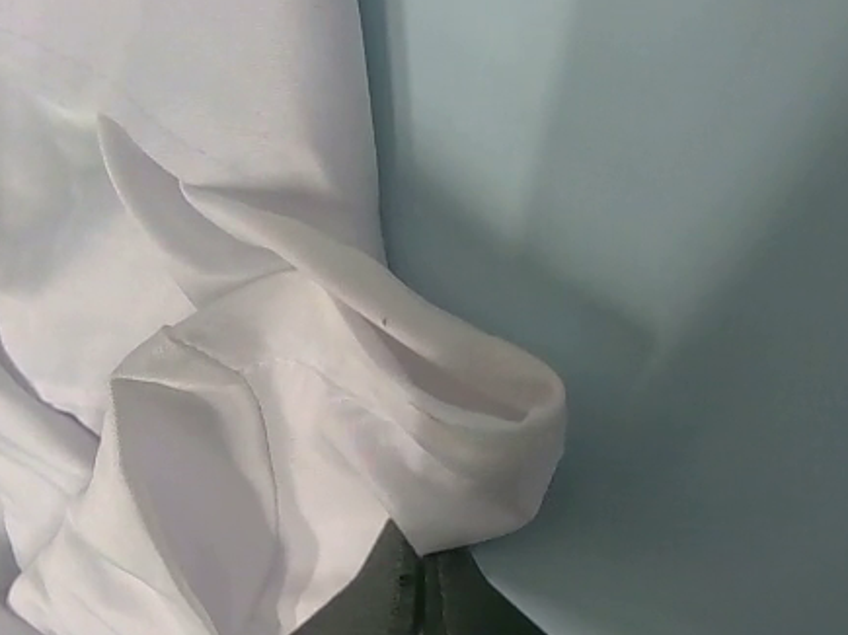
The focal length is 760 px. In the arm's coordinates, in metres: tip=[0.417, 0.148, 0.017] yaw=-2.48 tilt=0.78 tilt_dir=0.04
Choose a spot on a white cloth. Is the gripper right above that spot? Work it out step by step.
White cloth: at (217, 310)
Going straight down, the gripper lands at: (452, 496)
Gap right in the image ≈ -0.046 m
Gap up in the image ≈ 0.036 m
Image right, in the arm's axes = (cos(yaw), sin(yaw)) = (cos(-2.48), sin(-2.48)) = (-0.789, -0.614)
Image up, in the arm's axes = (-sin(yaw), cos(yaw)) = (0.614, -0.789)
Move = gap right × image right + gap up × image up = -0.046 × (-0.789, -0.614) + 0.036 × (0.614, -0.789) = (0.058, 0.000) m
New position = tip + move = (0.417, 0.148) + (0.058, 0.000) = (0.475, 0.148) m
Distance to move = √(0.058² + 0.000²) = 0.058 m
Lined up (within 0.02 m)? 0.058 ≥ 0.02, so no
